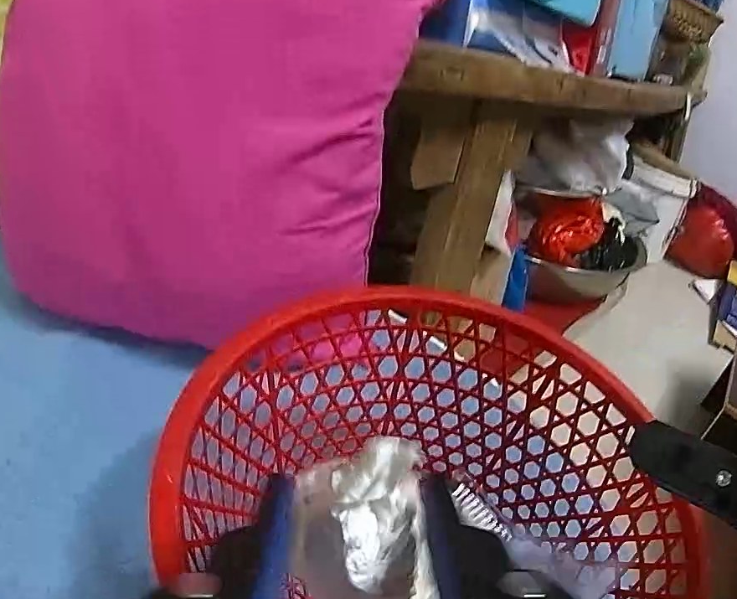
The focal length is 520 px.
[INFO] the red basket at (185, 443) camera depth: 17 centimetres.
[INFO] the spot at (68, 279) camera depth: 37 centimetres.
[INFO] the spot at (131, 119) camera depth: 29 centimetres.
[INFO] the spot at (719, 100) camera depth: 169 centimetres.
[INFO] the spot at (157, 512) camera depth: 14 centimetres.
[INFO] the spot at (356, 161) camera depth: 31 centimetres.
